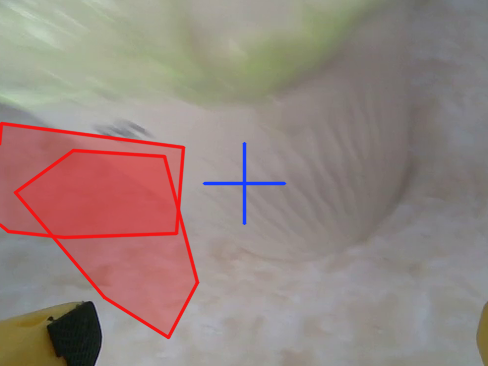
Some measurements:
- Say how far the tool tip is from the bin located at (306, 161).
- about 129 mm
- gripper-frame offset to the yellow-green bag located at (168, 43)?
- left: 37 mm, up: 57 mm, forward: 59 mm
